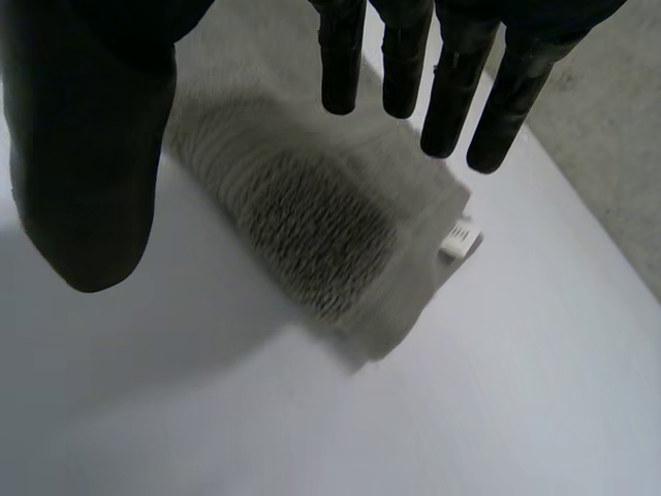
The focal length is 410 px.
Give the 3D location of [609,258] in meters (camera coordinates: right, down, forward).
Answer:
(0.379, 0.019, 0.540)

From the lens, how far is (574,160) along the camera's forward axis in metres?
0.583

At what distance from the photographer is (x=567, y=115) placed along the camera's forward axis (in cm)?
57.2

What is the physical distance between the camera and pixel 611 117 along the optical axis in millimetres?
542

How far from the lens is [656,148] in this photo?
0.525 m

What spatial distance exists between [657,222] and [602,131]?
14.4 centimetres

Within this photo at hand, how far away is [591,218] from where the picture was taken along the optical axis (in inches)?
22.43

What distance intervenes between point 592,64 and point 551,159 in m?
0.130

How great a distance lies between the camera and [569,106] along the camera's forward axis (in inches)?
22.34

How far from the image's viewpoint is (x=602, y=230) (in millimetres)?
574

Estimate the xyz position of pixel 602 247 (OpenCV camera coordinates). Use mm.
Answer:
(372, 4, 544)

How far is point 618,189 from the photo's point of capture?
56.3 cm

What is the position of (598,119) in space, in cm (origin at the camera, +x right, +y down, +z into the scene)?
(37.2, -17.2, 55.2)

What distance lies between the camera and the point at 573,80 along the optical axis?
0.555 m
